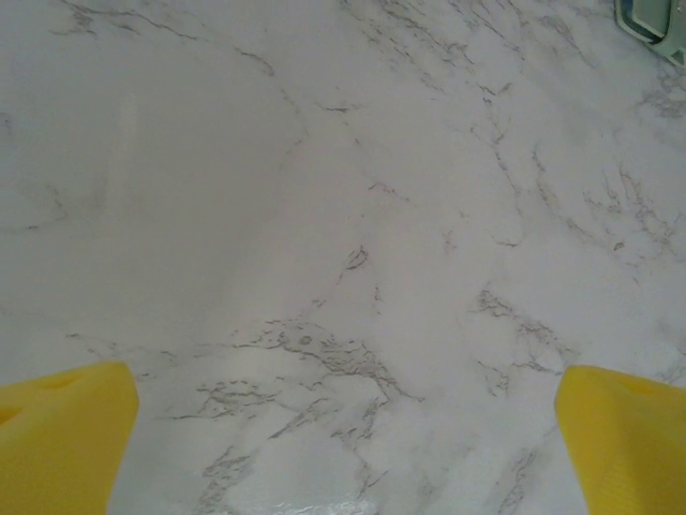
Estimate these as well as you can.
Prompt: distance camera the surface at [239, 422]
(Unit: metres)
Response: Approximately 0.165 m.

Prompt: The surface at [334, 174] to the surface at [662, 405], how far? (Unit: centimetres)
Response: Approximately 15.0 cm.

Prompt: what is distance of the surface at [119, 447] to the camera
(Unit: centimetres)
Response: Approximately 8.9 cm.

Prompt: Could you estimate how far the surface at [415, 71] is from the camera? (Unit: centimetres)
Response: Approximately 22.3 cm.

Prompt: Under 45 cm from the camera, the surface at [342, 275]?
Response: Yes.

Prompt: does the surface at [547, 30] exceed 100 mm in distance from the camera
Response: Yes.

